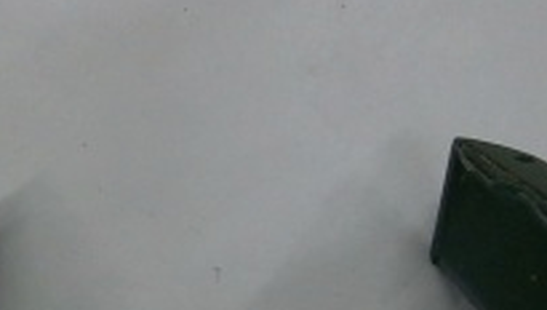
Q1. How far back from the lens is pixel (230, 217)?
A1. Roughly 10.6 cm.

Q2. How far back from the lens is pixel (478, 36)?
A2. Roughly 13.7 cm.

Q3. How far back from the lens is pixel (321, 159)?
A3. Roughly 11.5 cm.

